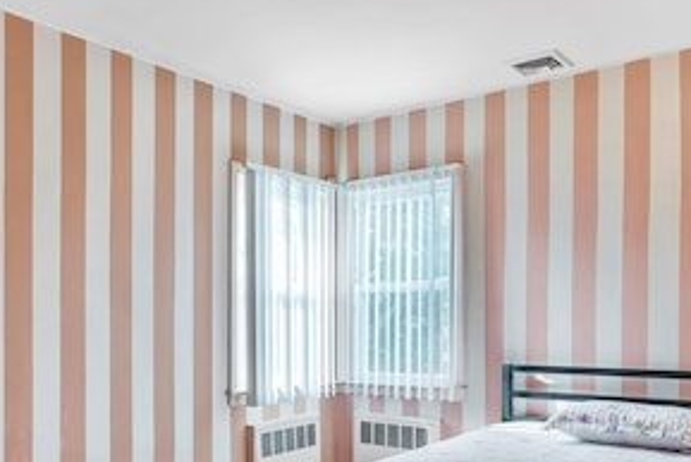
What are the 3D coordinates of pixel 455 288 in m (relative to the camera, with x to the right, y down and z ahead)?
(0.62, 0.34, 3.99)

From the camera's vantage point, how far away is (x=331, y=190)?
14.8 feet

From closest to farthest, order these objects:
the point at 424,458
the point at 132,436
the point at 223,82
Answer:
the point at 424,458, the point at 132,436, the point at 223,82

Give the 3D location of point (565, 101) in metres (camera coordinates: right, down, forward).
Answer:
(1.16, -0.66, 3.82)

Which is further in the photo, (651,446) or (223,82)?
(223,82)

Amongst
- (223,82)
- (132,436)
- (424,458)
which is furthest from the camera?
(223,82)

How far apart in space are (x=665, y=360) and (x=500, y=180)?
4.27 feet

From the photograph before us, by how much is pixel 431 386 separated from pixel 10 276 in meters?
2.31

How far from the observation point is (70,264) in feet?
10.2

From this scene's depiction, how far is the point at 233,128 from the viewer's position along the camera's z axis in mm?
3988

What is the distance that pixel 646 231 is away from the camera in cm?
348

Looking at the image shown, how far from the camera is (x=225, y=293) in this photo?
3.79 metres

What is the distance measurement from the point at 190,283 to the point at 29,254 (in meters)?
0.86

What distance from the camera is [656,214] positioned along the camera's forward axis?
3.46 meters

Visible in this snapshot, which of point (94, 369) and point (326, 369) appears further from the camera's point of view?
point (326, 369)

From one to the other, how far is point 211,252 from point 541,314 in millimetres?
1804

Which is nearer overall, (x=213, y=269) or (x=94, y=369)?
(x=94, y=369)

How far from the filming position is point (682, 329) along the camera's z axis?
331cm

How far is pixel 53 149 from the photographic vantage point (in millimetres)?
3120

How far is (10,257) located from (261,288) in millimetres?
1377

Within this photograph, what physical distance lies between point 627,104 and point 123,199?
8.28 ft

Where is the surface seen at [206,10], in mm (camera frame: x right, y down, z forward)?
(-580, -895, 3047)

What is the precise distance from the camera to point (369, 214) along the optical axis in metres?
4.45
